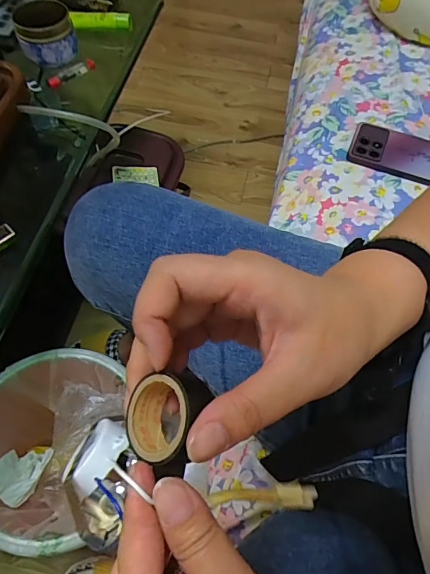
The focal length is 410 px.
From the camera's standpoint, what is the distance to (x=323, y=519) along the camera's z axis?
13.04 inches

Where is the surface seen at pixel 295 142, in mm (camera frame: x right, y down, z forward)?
(130, -234, 667)

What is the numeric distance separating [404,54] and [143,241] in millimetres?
638

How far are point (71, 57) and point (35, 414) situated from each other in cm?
57.4

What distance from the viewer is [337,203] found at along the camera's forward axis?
590 millimetres

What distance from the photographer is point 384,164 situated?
0.609 metres

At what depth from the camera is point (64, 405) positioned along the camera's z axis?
2.137 feet

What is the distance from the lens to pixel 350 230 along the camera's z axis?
56.8cm

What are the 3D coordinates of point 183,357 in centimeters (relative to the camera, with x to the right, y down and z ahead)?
(-1.8, 4.1, 23.9)

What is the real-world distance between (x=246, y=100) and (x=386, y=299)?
1207 mm

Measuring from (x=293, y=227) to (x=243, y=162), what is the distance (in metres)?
0.632

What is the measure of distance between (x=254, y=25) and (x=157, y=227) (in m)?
1.423

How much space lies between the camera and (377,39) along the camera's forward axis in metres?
0.755

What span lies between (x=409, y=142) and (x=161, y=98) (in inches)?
35.26

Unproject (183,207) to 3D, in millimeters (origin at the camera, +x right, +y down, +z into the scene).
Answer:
(-33, -83, 432)

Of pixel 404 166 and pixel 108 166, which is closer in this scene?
pixel 404 166

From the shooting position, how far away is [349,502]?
0.323 meters

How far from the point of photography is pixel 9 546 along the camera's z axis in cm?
49.4

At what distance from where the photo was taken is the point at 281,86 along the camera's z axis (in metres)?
1.327

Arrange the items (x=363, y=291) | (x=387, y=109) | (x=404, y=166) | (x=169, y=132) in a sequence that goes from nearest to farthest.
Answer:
(x=363, y=291), (x=404, y=166), (x=387, y=109), (x=169, y=132)

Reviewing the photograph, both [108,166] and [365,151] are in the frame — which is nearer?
[365,151]

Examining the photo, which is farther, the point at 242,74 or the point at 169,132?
the point at 242,74

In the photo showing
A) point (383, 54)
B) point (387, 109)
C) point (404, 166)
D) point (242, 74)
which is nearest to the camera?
point (404, 166)
